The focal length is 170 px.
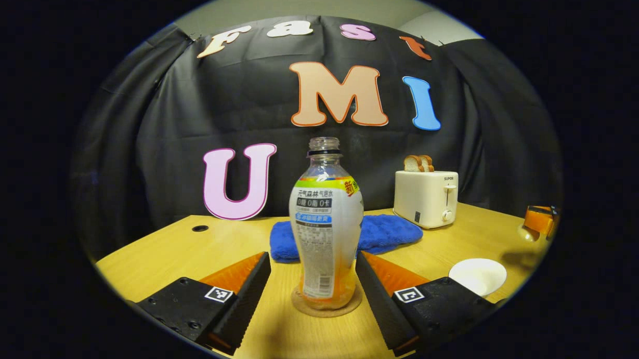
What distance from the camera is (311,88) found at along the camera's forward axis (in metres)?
0.500

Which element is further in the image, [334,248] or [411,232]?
[411,232]

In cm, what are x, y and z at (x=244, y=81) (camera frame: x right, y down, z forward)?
(-28.7, -43.4, 49.1)

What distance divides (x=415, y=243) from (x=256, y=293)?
31.1 cm

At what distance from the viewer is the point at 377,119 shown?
20.95 inches

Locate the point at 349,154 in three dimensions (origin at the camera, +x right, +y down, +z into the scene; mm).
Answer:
(101, -95, 542)

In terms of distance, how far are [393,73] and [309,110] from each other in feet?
1.462

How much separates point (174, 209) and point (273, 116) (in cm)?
56.8

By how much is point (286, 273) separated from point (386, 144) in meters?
0.541

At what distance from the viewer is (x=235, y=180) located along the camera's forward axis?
0.537 metres

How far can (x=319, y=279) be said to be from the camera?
119mm

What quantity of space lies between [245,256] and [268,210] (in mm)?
292

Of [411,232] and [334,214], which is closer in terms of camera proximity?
[334,214]

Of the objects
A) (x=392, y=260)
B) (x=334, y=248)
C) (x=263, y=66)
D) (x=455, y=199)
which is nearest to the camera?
(x=334, y=248)

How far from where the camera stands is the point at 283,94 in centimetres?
50.9

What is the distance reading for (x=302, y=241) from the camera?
11.6 cm

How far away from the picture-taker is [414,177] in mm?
387

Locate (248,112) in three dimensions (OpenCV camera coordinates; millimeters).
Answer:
(-252, -272, 512)

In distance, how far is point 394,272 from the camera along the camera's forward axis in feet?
0.310

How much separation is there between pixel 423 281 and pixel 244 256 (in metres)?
0.299

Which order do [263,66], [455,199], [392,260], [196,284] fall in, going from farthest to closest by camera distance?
1. [263,66]
2. [455,199]
3. [392,260]
4. [196,284]

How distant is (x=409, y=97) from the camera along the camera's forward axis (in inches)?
21.69

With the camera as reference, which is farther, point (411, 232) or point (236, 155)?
point (236, 155)
